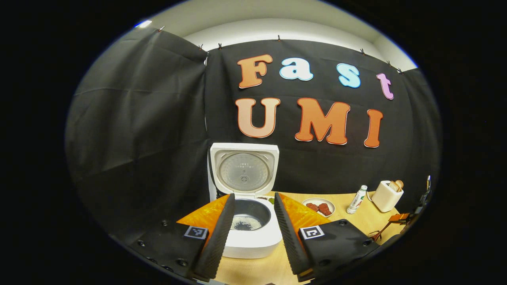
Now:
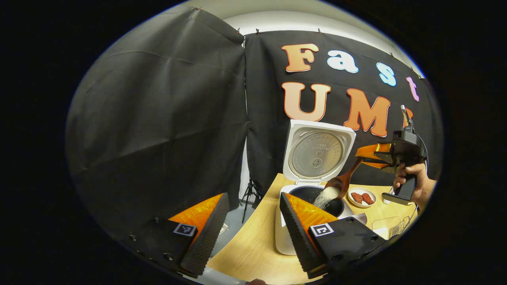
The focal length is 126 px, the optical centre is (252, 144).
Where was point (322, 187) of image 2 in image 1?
[259, 200]
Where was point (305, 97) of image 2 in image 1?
[256, 112]
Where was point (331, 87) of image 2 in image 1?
[280, 100]
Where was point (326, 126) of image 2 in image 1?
[243, 148]
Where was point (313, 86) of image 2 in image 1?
[263, 101]
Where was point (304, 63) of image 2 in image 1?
[256, 77]
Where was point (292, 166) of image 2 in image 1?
[223, 182]
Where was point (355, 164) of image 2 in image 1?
moved
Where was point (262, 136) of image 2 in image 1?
hidden
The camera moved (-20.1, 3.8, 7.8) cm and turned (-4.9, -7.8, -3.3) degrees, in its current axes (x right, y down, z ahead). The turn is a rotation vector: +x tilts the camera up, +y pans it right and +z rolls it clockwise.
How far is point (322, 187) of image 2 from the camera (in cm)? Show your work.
In image 1: (259, 200)
Lens distortion: too large to triangulate
Estimated depth ≈ 40.4 cm
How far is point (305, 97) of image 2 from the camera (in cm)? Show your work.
In image 1: (256, 112)
Lens distortion: too large to triangulate
Estimated depth ≈ 75.6 cm
